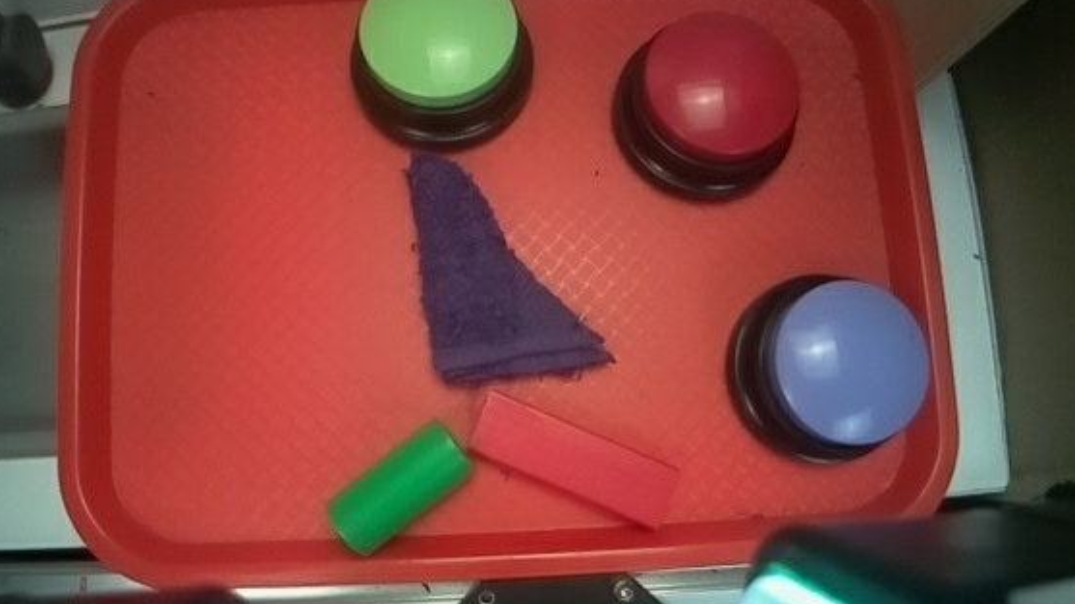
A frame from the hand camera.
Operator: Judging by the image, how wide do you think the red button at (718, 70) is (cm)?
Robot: 6.6 cm wide.
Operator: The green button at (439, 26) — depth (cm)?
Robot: Close to 27.0 cm.
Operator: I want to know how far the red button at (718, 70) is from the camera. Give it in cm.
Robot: Around 26.6 cm.
